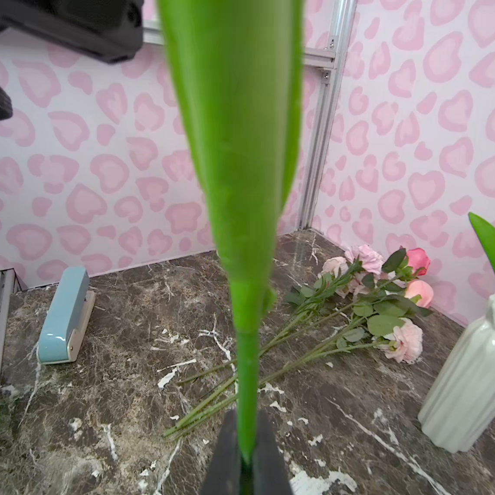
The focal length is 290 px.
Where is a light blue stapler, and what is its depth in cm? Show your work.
Position in the image: (71, 307)
Opposite edges: (53, 363), (83, 267)
Span in the image = √((83 − 53)² + (363 − 267)²) = 101 px
Physical span ≈ 14.7 cm
Depth = focal length × physical span ÷ span in the image = 290 × 14.7 ÷ 101 = 42.2 cm
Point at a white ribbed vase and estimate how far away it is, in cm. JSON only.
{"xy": [493, 358], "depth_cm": 28.1}
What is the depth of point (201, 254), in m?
0.673
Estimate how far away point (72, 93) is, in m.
0.497
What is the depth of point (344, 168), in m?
0.751
